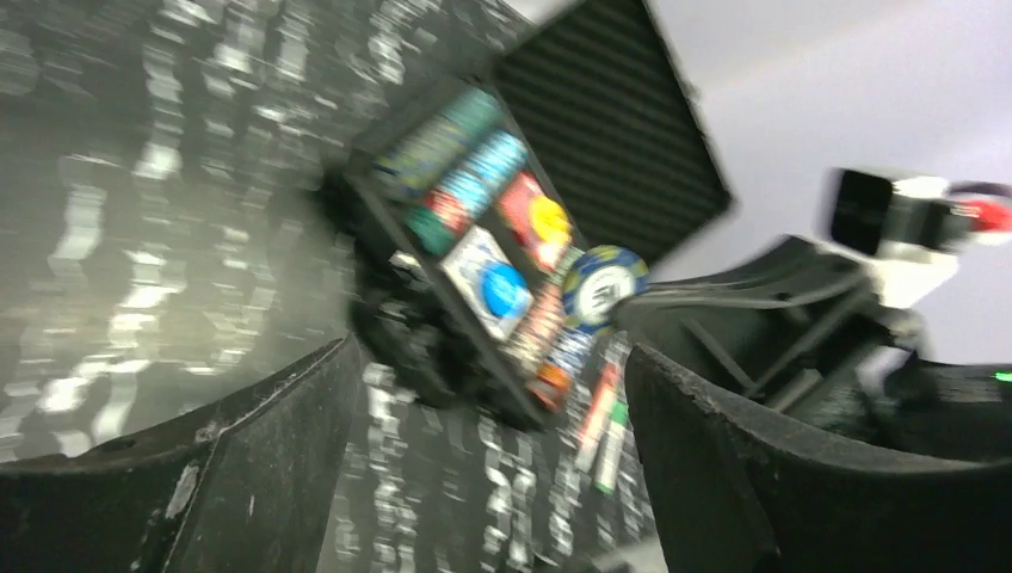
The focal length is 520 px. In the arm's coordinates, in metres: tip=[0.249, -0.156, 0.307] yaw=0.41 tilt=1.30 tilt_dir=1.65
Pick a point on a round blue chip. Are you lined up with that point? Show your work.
Round blue chip: pixel (504, 287)
Spot straight below the gripper: (156, 396)
Gap right in the image ~ 0.255 m
Gap up in the image ~ 0.114 m
Image right, in the arm's axes = (cos(yaw), sin(yaw)) = (cos(0.41), sin(0.41)) = (0.917, 0.399)
Image up, in the arm's axes = (-sin(yaw), cos(yaw)) = (-0.399, 0.917)
Move = gap right * image right + gap up * image up = 0.255 * (0.917, 0.399) + 0.114 * (-0.399, 0.917) = (0.188, 0.206) m
New position = tip + move = (0.249, -0.156) + (0.188, 0.206) = (0.437, 0.050) m
Distance to move = sqrt(0.188**2 + 0.206**2) = 0.279 m
Lined up (within 0.02 m)? 0.279 >= 0.02, so no
